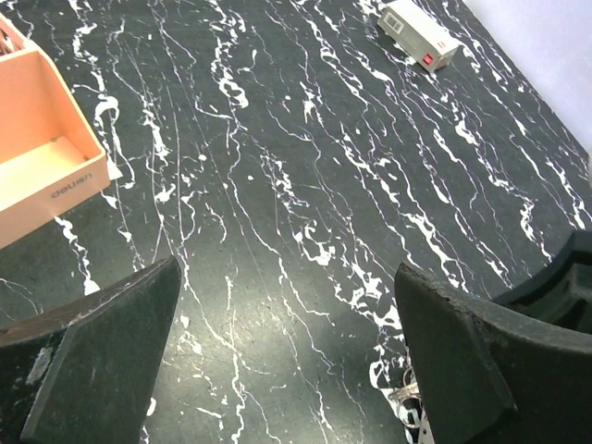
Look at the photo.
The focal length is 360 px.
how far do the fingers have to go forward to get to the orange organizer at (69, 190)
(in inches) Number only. 4.2
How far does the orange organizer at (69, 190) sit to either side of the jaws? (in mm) left 161
